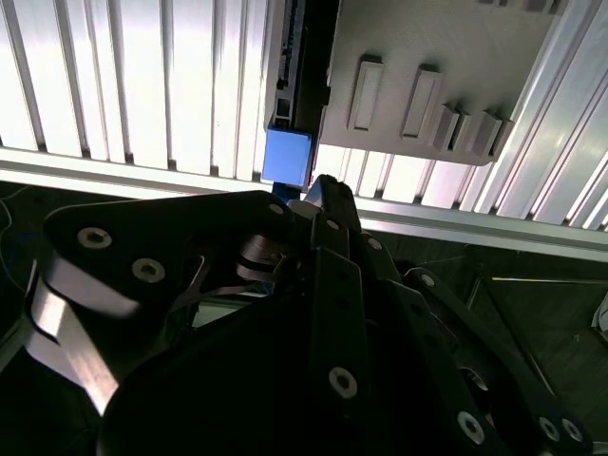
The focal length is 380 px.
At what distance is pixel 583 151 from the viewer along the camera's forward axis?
13.32 inches

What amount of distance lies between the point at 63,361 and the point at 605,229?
0.476 metres

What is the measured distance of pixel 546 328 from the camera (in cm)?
154.7

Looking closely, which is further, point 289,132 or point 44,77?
point 44,77

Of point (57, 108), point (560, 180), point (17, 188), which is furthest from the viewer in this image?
point (17, 188)

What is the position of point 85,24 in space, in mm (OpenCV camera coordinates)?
(-169, -157, 290)

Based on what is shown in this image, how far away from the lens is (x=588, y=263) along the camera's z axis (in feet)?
4.494

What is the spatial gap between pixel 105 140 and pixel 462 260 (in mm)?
1332

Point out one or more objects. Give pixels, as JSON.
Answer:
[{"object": "glossy grey band", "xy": [66, 338]}]

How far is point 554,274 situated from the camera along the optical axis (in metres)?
1.402

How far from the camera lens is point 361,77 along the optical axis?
292 millimetres

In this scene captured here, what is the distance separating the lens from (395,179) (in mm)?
357

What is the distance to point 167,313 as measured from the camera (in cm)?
7.3

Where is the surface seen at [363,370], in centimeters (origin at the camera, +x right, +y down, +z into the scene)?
(1.1, 2.7, 6.9)

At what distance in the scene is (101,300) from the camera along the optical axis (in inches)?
2.69

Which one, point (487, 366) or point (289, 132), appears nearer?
point (487, 366)

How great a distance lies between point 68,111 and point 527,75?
0.387 metres

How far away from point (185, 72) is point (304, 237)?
24.9cm
